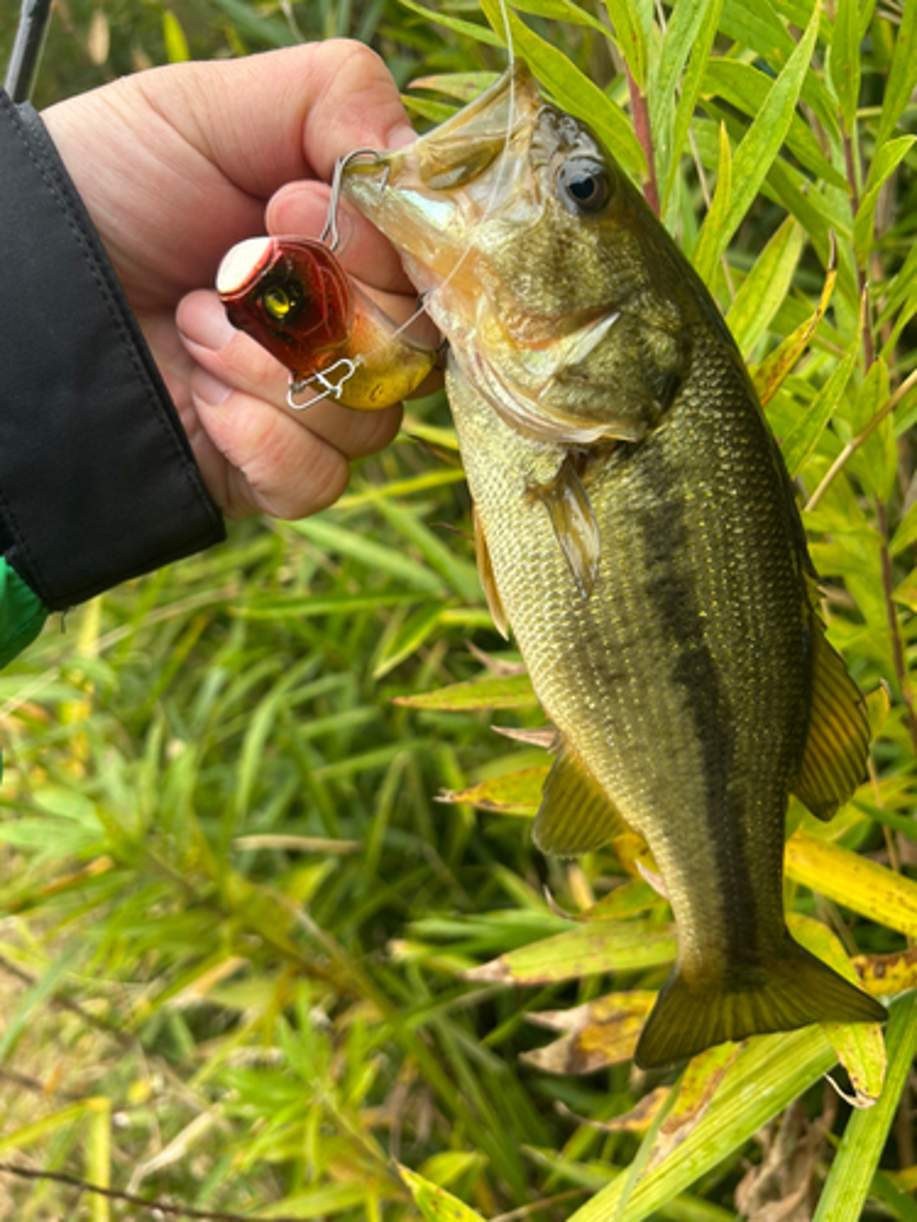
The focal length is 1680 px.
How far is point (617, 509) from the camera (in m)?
0.39
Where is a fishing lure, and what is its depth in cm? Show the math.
Location: (321, 318)
Edges: (248, 240), (397, 402)
Size in pixels = √((397 - 248)² + (402 - 240)²) = 220 px
Real size ≈ 5.0 cm
Depth = focal length · real size / size in pixels = 1680 · 5.0 / 220 = 38.2 cm
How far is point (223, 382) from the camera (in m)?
0.45
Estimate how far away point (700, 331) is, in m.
0.38
